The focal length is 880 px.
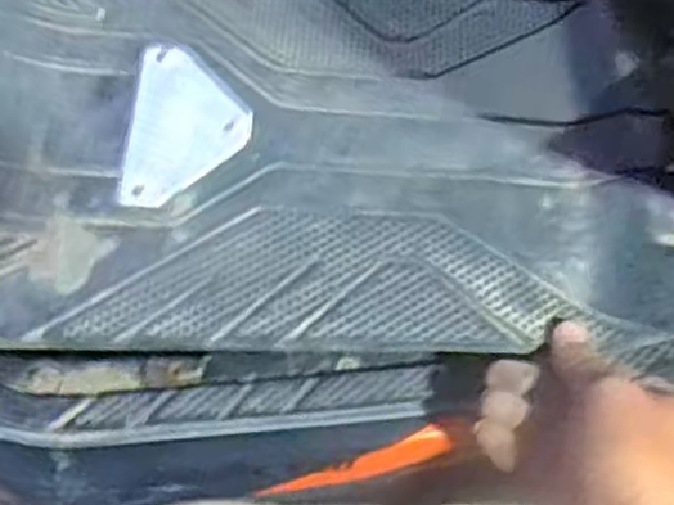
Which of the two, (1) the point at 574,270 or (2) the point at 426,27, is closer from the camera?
(1) the point at 574,270

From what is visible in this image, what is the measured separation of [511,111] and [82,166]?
0.23 m

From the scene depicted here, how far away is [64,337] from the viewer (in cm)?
39.7

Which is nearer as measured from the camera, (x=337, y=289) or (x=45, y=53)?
(x=337, y=289)

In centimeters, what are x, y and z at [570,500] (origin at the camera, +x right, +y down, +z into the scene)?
(9.5, 10.2, 34.9)

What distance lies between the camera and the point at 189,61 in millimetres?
490

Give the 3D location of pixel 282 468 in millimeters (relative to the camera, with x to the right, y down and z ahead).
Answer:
(-29, 116, 460)

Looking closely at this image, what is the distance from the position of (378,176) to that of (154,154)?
4.53 inches

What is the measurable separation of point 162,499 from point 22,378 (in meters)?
0.10

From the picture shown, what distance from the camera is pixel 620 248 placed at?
43.4 cm

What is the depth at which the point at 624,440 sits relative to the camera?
1.102 feet

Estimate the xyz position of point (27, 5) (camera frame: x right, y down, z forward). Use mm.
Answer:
(-166, -131, 491)

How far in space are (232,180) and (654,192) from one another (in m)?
0.21

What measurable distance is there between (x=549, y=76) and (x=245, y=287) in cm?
21.6

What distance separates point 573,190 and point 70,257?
25.5cm

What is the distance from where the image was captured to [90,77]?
0.49m

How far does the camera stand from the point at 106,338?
0.40 meters

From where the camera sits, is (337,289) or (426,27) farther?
(426,27)

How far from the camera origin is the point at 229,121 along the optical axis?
470mm

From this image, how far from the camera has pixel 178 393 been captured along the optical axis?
1.468ft

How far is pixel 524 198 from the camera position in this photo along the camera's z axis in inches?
18.08
